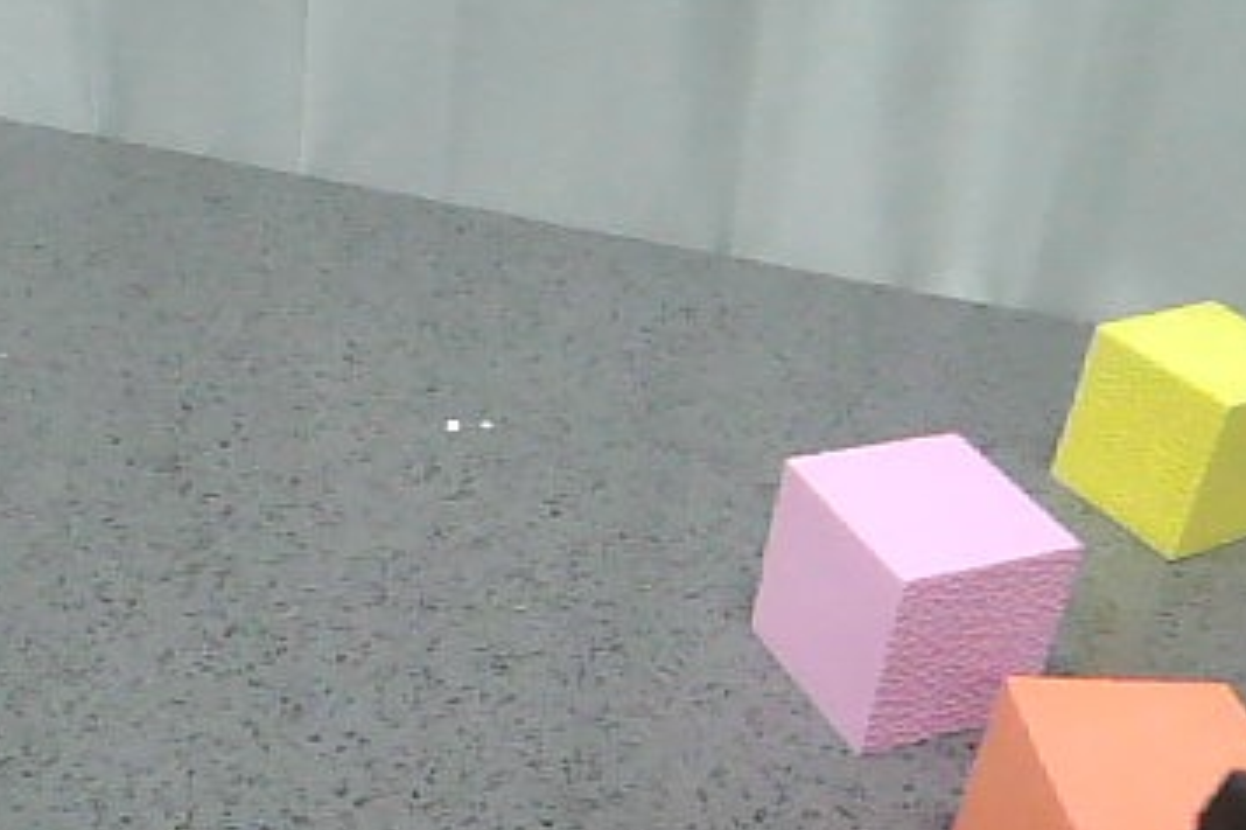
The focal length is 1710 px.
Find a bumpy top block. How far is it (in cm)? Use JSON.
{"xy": [1202, 418], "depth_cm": 54.7}
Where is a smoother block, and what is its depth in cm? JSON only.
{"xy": [1093, 786], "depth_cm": 37.4}
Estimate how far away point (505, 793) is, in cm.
43.1
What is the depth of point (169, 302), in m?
0.611
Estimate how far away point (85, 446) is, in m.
0.529
